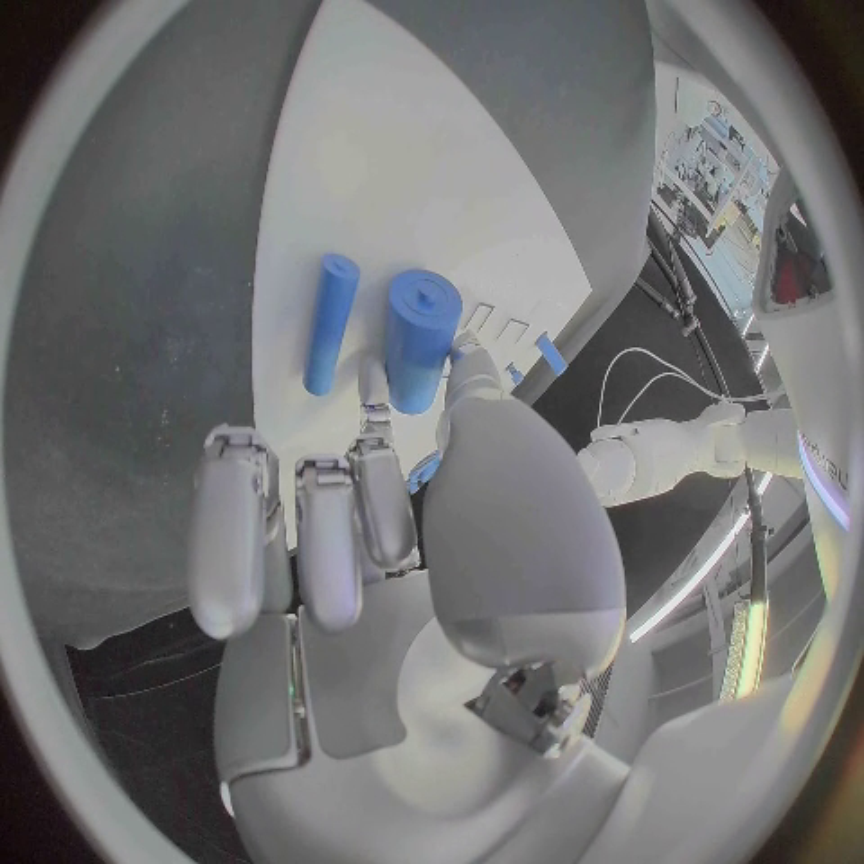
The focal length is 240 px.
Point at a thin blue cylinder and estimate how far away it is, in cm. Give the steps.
Position in the image: (330, 324)
Opposite edges: (317, 395), (343, 255)
Size in pixels = √((343 - 317)² + (395 - 255)²) = 142 px
Physical size ≈ 5.0 cm
Distance from the camera = focal length · physical size / size in pixels = 240 · 5.0 / 142 = 8.5 cm
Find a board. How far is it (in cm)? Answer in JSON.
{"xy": [416, 162], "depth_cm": 6.9}
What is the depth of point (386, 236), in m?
0.087
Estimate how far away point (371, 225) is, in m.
0.080
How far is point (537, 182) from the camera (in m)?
0.104
